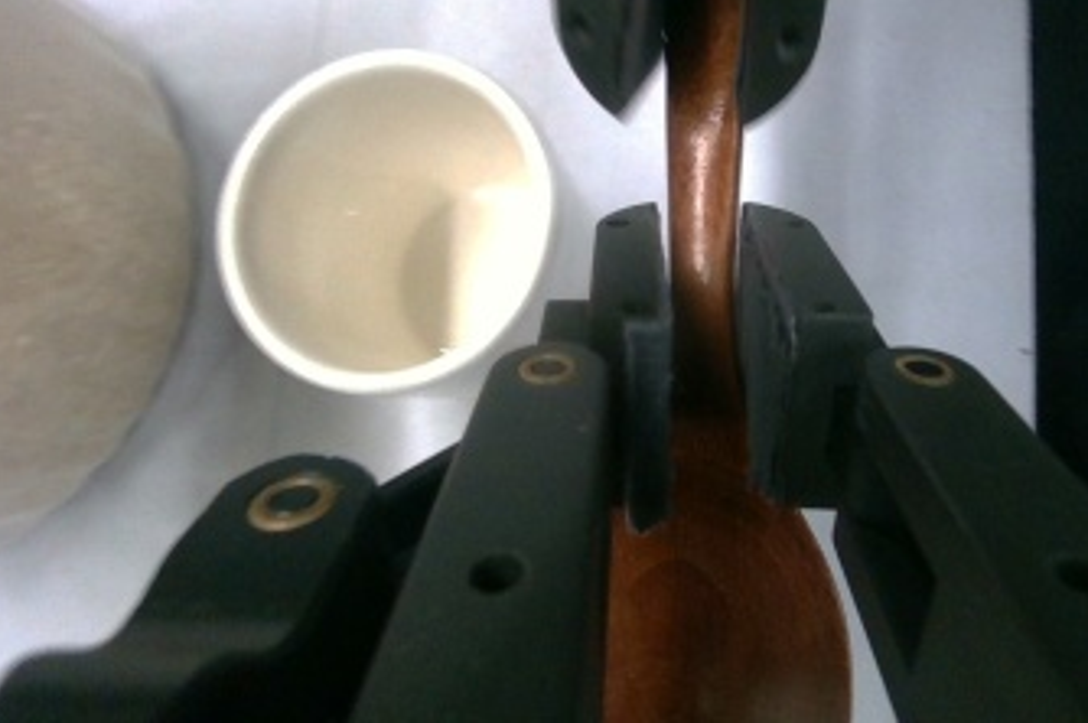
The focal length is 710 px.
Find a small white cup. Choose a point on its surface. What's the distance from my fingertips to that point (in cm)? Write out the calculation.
Where the fingertips would meet: at (679, 301), depth ≈ 10.8 cm
Small white cup: at (386, 210), depth ≈ 16.8 cm
Forward = object depth − fingertip depth = 16.8 − 10.8 = 6.0 cm
Right of the fingertips ≈ -6.7 cm
Down from the fingertips ≈ -2.5 cm
Straight-line distance = √(forward² + right² + down²) = √(6.0² + (-6.7)² + (-2.5)²) = 9.3 cm
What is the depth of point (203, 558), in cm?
5.5
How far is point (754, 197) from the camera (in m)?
0.190
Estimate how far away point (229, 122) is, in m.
0.209
